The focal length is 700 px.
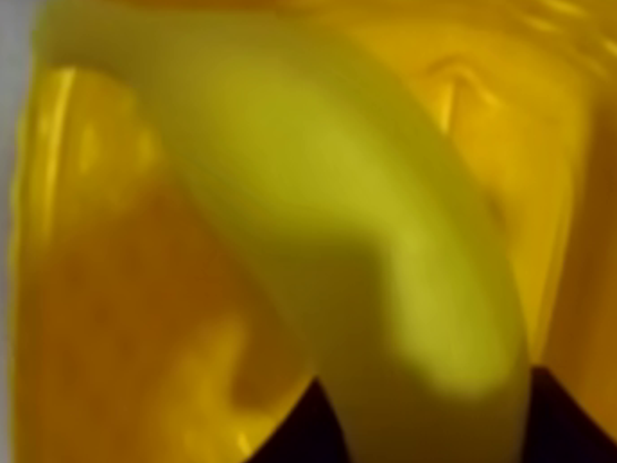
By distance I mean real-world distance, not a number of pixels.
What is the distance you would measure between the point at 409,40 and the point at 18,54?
0.173 meters

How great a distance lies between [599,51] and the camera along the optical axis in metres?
0.196

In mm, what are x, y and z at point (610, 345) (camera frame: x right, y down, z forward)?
(102, 39, 217)

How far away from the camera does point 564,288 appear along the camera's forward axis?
236 millimetres

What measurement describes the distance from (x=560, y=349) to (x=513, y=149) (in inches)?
2.92

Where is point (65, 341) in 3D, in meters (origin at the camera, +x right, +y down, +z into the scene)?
(-0.068, 0.030, 0.183)

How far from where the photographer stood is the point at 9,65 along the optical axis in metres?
0.283

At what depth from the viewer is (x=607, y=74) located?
0.666 feet

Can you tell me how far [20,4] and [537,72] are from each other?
0.721 feet

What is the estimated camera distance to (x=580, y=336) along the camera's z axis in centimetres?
23.0

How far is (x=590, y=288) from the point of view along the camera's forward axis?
0.227 meters

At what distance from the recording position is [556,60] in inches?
8.38

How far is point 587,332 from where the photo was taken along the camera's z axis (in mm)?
227

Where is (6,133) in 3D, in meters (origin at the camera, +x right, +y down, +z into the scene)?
(-0.136, -0.044, 0.287)

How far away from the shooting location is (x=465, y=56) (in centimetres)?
22.5

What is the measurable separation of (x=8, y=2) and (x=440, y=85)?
0.196m
